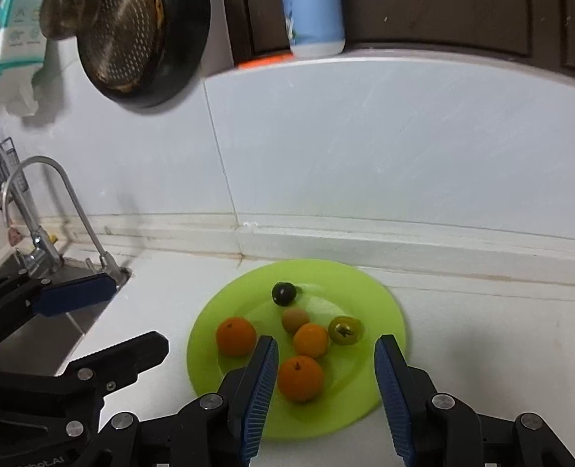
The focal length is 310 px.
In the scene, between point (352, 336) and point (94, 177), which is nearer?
point (352, 336)

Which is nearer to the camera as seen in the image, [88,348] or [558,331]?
[558,331]

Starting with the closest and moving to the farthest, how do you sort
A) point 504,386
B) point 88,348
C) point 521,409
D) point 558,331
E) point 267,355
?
point 267,355, point 521,409, point 504,386, point 558,331, point 88,348

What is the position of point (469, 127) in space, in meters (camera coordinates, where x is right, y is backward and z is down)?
(0.171, -0.247, -0.107)

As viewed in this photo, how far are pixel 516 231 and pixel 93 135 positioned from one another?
2.029 feet

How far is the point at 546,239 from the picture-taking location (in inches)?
10.55

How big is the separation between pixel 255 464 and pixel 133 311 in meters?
0.270

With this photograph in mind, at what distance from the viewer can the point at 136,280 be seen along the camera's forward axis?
43.7 centimetres

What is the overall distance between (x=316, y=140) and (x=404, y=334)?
21.5 cm

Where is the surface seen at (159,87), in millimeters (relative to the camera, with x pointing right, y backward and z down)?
(-153, -308, -171)

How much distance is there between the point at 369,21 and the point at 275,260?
12.79 inches

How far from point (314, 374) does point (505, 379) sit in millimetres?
180

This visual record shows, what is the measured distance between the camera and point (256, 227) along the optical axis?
0.408 metres

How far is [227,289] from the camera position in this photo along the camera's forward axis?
35.2 cm

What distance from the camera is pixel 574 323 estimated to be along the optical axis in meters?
0.224

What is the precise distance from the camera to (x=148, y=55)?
0.268 meters

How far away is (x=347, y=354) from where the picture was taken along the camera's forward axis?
0.880 ft

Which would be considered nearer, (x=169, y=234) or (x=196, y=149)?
(x=196, y=149)

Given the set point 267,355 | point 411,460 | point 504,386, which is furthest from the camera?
point 504,386

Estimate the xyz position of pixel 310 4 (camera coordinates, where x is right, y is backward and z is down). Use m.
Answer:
(0.014, -0.238, -0.223)

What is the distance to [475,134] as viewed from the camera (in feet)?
0.815

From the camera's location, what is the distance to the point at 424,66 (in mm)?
232

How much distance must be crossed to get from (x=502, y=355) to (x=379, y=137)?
0.828 feet
